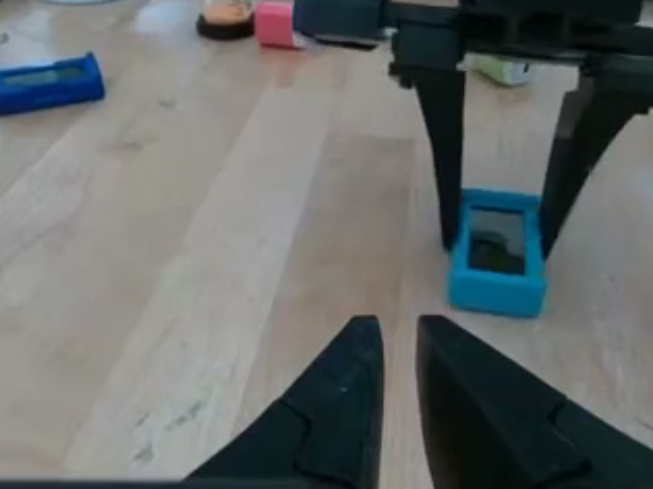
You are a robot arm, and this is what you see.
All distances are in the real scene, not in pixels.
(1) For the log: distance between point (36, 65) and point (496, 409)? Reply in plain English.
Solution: The real-world distance between point (36, 65) and point (496, 409) is approximately 39.3 cm.
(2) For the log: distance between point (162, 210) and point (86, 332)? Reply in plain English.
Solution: The real-world distance between point (162, 210) and point (86, 332) is approximately 7.9 cm.
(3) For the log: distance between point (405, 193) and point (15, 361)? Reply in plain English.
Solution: The real-world distance between point (405, 193) and point (15, 361) is approximately 18.1 cm.
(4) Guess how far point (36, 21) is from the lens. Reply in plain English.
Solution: The depth of point (36, 21) is 49.5 cm.
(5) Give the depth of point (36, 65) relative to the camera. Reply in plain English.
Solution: The camera's distance to point (36, 65) comes out to 39.3 cm.
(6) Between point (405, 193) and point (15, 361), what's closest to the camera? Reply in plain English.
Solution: Of point (405, 193) and point (15, 361), the camera is closer to point (15, 361).
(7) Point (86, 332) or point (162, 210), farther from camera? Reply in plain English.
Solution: In this photo, of point (86, 332) and point (162, 210), the more distant one is point (162, 210).
